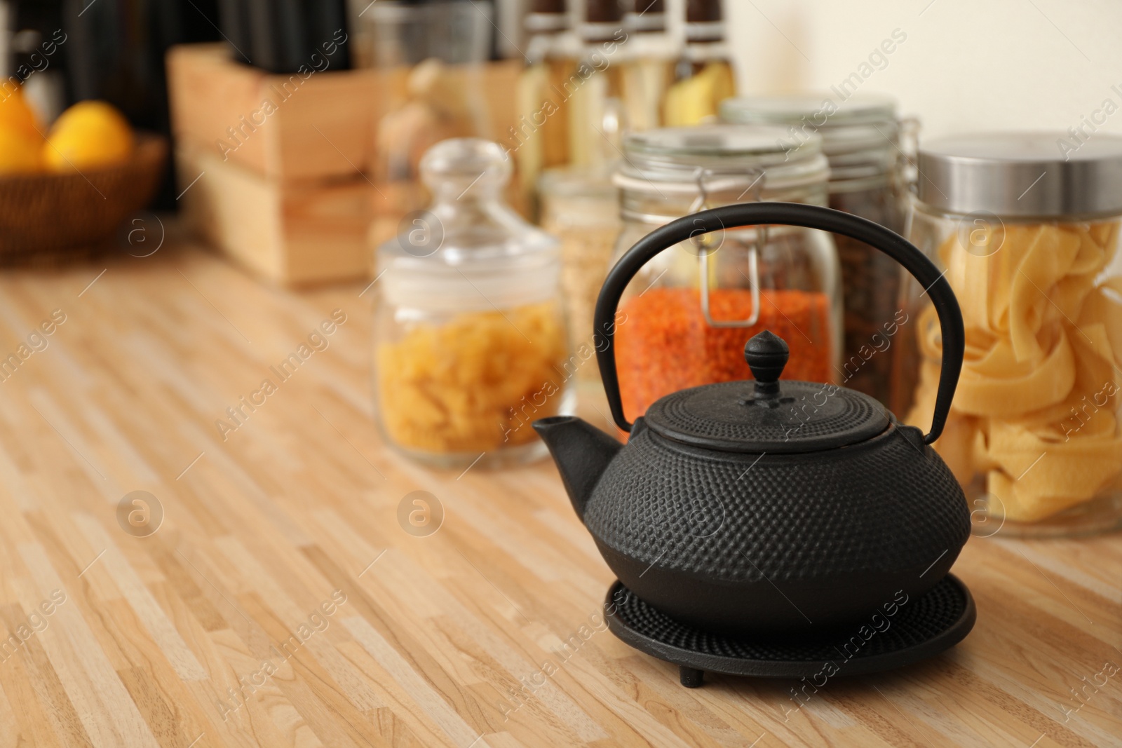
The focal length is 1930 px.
Which has the larger depth value, the black cast iron teapot or the jar with seed near 862,195?
(A) the black cast iron teapot
(B) the jar with seed
(B) the jar with seed
Say the depth of the wooden crate near 292,158.
(A) 68 centimeters
(B) 95 centimeters
(C) 133 centimeters
(D) 188 centimeters
(C) 133 centimeters
Of the point at 207,579 and the black cast iron trivet, which sits deeper in the scene?
(A) the point at 207,579
(B) the black cast iron trivet
(A) the point at 207,579
Would the point at 895,31 be farther from the viewpoint than the point at 1028,465?
(A) No
(B) Yes
(B) Yes
Looking at this photo, what's the depth of the jar filled with yellow pasta near 468,320?
(A) 153 centimeters
(B) 97 centimeters
(C) 62 centimeters
(D) 39 centimeters
(B) 97 centimeters
depth of the point at 1114,274
(A) 59 centimeters
(B) 87 centimeters
(C) 130 centimeters
(D) 192 centimeters
(B) 87 centimeters
distance the jar filled with yellow pasta near 468,320 and the black cast iron teapot near 766,472
(A) 13 centimeters
(B) 27 centimeters
(B) 27 centimeters
